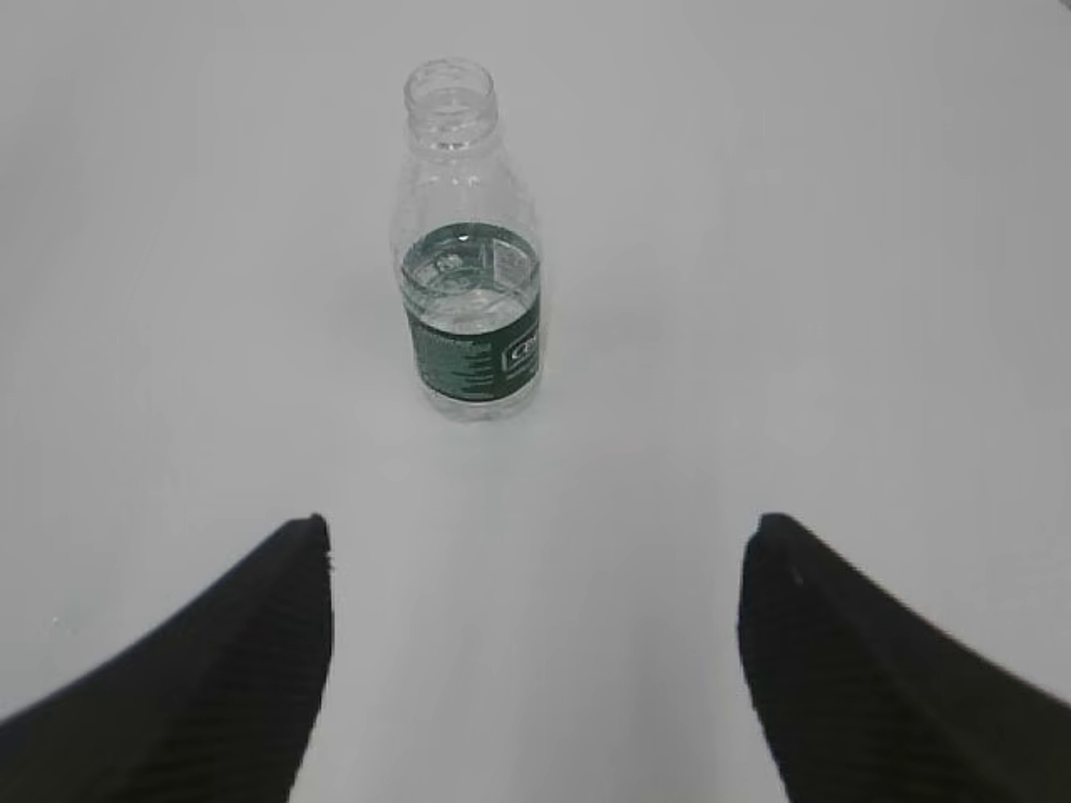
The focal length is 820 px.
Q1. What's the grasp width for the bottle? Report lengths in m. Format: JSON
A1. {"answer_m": 0.056}

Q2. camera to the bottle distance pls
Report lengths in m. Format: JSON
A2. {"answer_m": 0.297}

